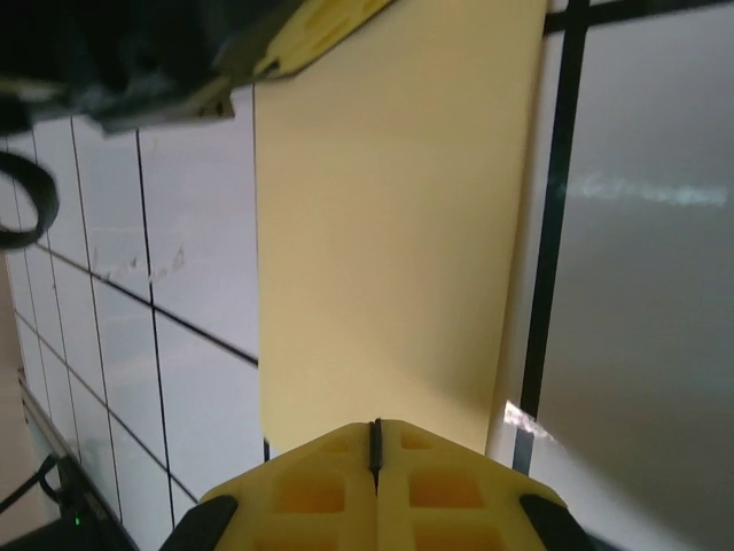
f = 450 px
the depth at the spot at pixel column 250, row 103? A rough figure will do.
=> It's about 15 cm away.
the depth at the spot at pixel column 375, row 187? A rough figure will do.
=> It's about 12 cm away.
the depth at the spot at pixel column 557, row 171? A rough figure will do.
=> It's about 9 cm away.
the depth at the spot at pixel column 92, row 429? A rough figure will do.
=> It's about 37 cm away.
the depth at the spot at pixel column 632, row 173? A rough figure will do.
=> It's about 8 cm away.
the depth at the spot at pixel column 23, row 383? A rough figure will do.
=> It's about 57 cm away.
